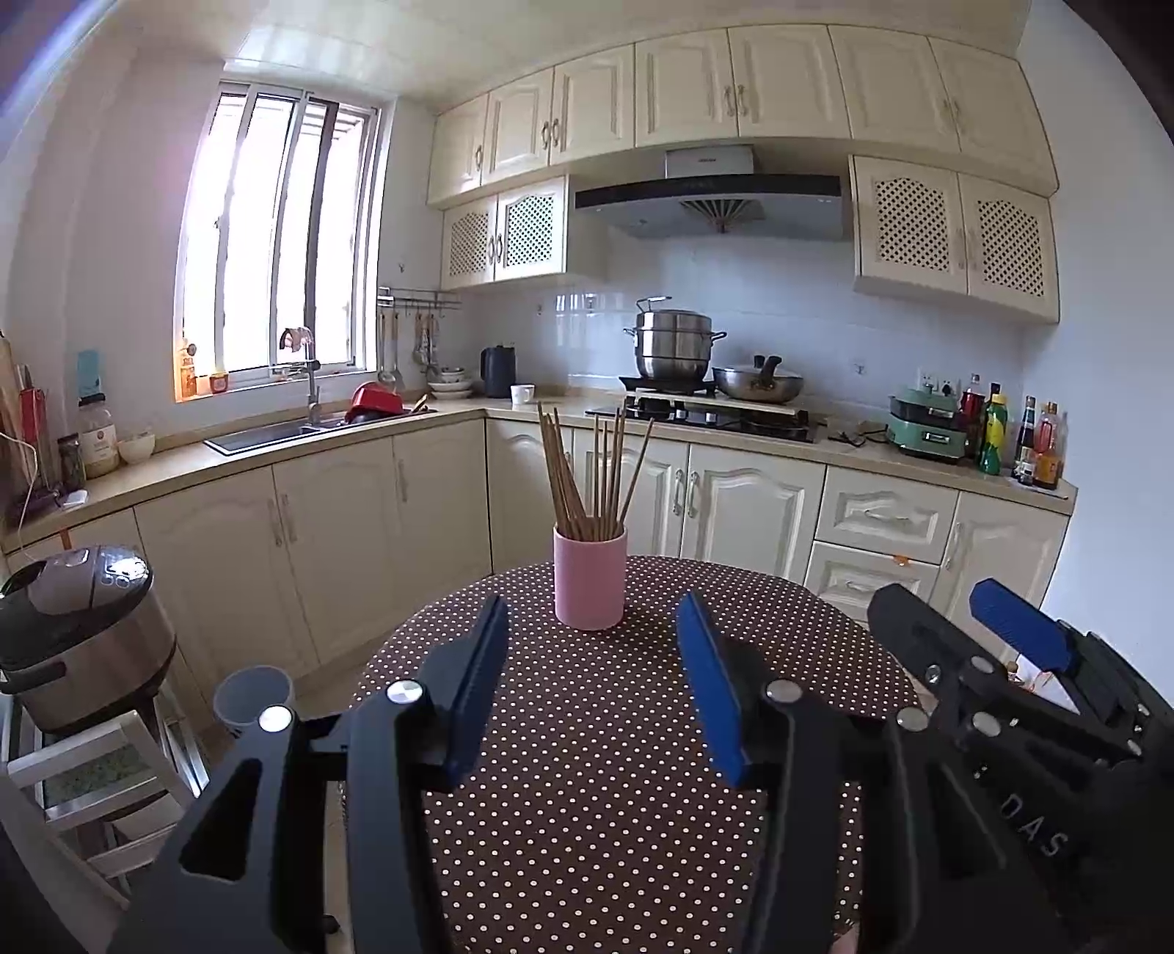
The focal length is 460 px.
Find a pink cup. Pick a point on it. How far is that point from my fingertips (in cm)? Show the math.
Where the fingertips would meet: pixel (589, 609), depth: about 13.1 cm
Pink cup: pixel (588, 571), depth: about 47.4 cm
Forward = object depth - fingertip depth = 47.4 - 13.1 = 34.3 cm
Right of the fingertips: about -0.2 cm
Down from the fingertips: about 4.9 cm
Distance = sqrt(forward^2 + right^2 + down^2) = sqrt(34.3^2 + (-0.2)^2 + 4.9^2) = 34.6 cm
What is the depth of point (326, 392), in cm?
161.7
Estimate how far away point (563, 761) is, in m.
0.316
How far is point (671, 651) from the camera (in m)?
0.460
